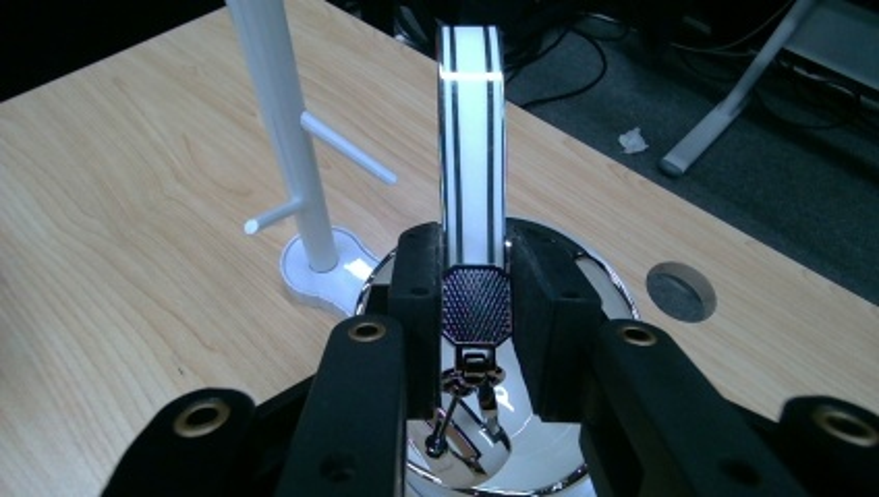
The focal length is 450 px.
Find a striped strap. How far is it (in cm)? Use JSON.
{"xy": [473, 156], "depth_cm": 10.2}
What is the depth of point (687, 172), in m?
1.312
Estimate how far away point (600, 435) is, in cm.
7.3
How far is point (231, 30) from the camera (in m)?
0.478
